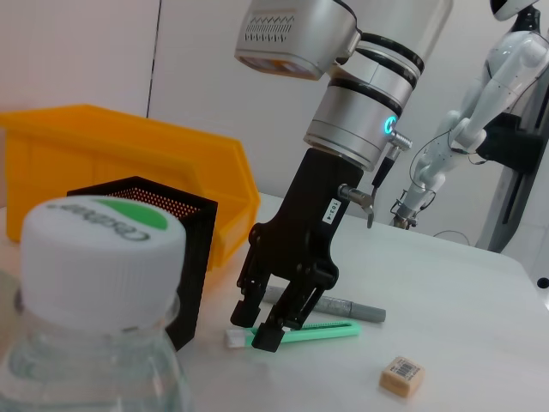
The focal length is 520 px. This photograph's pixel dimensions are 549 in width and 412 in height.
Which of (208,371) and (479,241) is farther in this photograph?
(479,241)

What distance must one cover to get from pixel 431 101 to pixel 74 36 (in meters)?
1.74

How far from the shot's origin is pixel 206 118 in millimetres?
824

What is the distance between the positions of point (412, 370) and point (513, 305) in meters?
0.25

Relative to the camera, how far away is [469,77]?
6.678 feet

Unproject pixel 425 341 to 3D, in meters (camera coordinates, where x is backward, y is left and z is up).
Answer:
(-0.460, -0.137, -0.116)

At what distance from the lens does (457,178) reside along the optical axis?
211.6cm

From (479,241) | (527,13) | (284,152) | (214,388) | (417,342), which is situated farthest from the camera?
(479,241)

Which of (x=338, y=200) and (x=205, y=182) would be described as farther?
(x=205, y=182)

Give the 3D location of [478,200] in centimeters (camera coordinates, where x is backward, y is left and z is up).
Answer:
(-212.1, -84.3, 3.2)

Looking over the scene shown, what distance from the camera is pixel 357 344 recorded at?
1.417 feet

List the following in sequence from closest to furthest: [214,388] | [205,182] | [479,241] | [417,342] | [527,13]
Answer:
1. [214,388]
2. [417,342]
3. [205,182]
4. [527,13]
5. [479,241]

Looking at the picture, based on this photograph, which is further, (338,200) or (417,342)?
(417,342)

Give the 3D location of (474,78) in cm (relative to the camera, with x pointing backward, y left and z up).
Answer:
(-202.0, -78.8, 49.7)

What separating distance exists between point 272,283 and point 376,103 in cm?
23.1

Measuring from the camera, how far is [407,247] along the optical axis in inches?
27.45

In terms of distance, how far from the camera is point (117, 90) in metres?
0.73

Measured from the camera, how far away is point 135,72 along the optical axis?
765mm

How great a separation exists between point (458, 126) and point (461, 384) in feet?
4.95

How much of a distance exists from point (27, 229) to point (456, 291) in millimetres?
553

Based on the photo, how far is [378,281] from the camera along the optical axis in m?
0.57

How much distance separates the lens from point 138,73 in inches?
30.49

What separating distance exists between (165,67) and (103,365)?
75.8 centimetres
